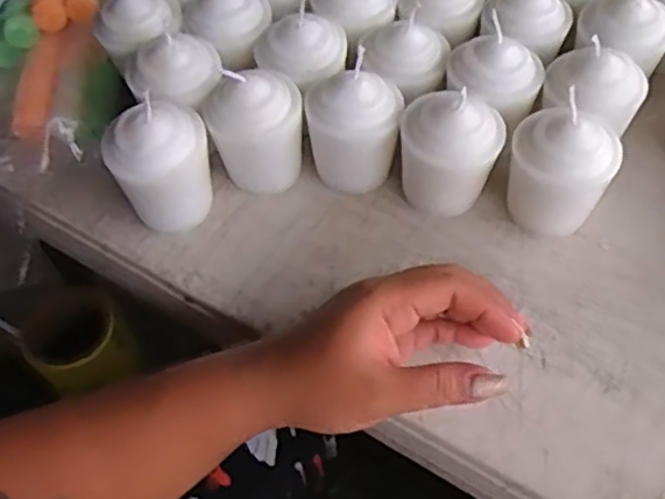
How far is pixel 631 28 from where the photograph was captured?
43.7 centimetres

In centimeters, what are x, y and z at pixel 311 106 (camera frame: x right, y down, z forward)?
(-1.2, -8.5, 42.3)

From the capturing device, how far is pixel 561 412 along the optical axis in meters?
0.372

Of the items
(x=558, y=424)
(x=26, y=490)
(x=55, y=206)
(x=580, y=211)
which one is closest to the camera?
(x=26, y=490)

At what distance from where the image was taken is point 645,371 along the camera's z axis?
38.4cm

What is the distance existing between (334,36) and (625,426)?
10.96 inches

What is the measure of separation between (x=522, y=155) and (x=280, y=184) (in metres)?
0.151

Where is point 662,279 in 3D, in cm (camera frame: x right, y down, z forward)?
(18.9, 1.7, 41.2)

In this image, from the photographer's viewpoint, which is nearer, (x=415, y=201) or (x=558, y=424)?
(x=558, y=424)

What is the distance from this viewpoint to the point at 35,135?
1.521 ft

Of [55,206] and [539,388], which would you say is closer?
[539,388]

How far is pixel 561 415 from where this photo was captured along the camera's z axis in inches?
14.61

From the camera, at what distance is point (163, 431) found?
0.346 metres

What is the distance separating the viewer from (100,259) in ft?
1.500

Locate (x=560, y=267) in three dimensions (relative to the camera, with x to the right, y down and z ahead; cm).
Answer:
(13.4, 1.1, 42.1)

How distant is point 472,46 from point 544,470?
0.811 feet

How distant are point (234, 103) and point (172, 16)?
0.346 ft

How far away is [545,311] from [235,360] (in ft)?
0.580

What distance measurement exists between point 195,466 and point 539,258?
22.9 centimetres

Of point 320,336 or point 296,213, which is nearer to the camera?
point 320,336

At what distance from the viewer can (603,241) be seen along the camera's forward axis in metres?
0.428

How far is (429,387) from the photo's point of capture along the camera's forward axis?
324 millimetres

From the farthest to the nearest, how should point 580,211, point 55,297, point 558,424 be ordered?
point 55,297 > point 580,211 > point 558,424
